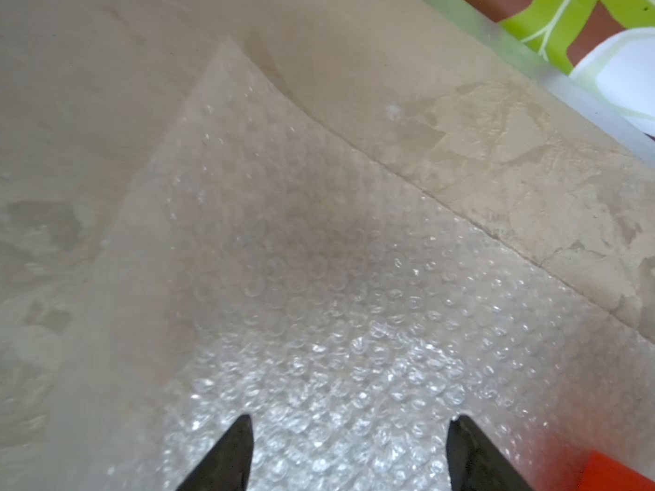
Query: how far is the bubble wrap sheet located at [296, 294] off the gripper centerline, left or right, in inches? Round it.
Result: 1 left
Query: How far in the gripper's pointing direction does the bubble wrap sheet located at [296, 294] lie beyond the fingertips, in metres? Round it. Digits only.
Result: 0.05
